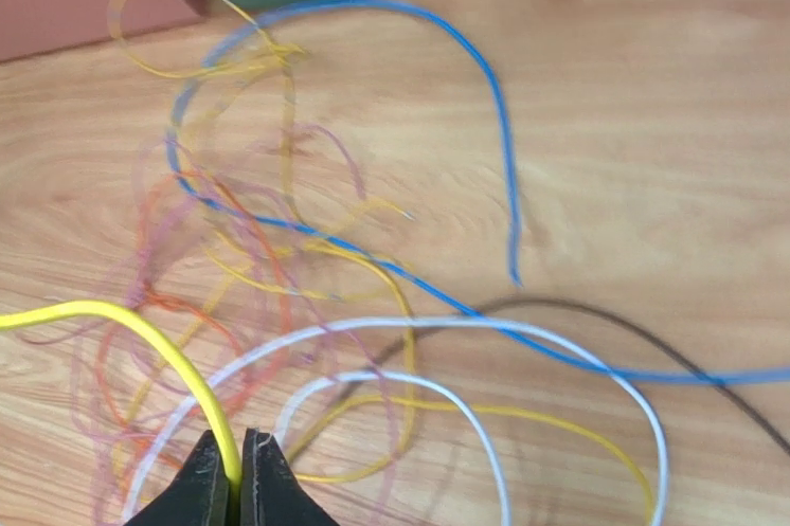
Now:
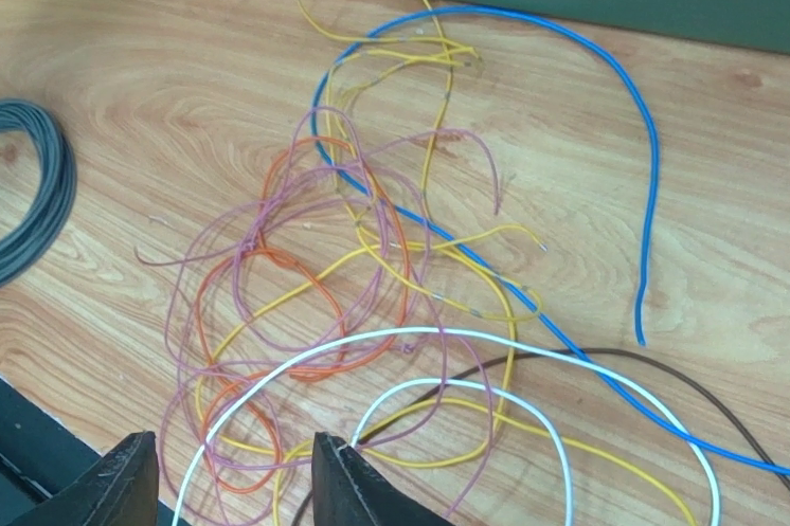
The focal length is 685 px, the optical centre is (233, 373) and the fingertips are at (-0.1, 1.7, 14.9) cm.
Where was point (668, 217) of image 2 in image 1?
[530, 152]
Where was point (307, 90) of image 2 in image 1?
[161, 133]
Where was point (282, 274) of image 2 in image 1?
[174, 318]
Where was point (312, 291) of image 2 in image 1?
[205, 326]
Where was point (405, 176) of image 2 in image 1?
[268, 187]
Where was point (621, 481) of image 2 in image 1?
[554, 438]
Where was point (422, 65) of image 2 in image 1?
[261, 78]
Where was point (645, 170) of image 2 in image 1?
[493, 111]
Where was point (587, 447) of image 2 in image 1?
[510, 411]
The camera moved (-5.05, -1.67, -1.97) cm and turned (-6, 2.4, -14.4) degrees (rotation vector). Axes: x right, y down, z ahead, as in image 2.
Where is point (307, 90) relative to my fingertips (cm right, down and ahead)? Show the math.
Same point in image 1: (161, 133)
Lens distortion: small
Without the rotation = (161, 133) rotated by (6, -2.4, 14.4) degrees = (203, 34)
Shift in x = 203 − 307 = -104 px
Pixels from centre = 203 − 233 = -30 px
Depth = (focal length × move right − pixels from centre × move ahead) ÷ shift = (685 × (-5.05) − (-30) × (-1.97)) ÷ (-104) = (-3459.25 − 59.1) ÷ (-104) = -3518.35 ÷ (-104) = 33.8 cm
Right of the camera = (x − centre x) × depth ÷ focal length = (307 − 233) × 33.8 ÷ 685 = 3.7 cm
Down from the camera = (y − centre y) × depth ÷ focal length = (90 − 373) × 33.8 ÷ 685 = -14.0 cm
From the fingertips = (right, down, depth) − fingertips = (3.7, -14.0, 33.8) − (-0.1, 1.7, 14.9) = (3.8, -15.7, 18.9) cm
Is that point where the fingertips would close? no
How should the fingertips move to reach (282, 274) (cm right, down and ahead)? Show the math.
Same point in image 1: (174, 318)
Lens distortion: small
Without the rotation = (174, 318) rotated by (6, -2.4, 14.4) degrees = (169, 228)
Shift in x = 169 − 282 = -113 px
Pixels from centre = 169 − 233 = -64 px
Depth = (focal length × move right − pixels from centre × move ahead) ÷ shift = (685 × (-5.05) − (-64) × (-1.97)) ÷ (-113) = (-3459.25 − 126.08) ÷ (-113) = -3585.33 ÷ (-113) = 31.7 cm
Right of the camera = (x − centre x) × depth ÷ focal length = (282 − 233) × 31.7 ÷ 685 = 2.3 cm
Down from the camera = (y − centre y) × depth ÷ focal length = (274 − 373) × 31.7 ÷ 685 = -4.6 cm
From the fingertips = (right, down, depth) − fingertips = (2.3, -4.6, 31.7) − (-0.1, 1.7, 14.9) = (2.4, -6.3, 16.8) cm
Is that point where the fingertips would close? no
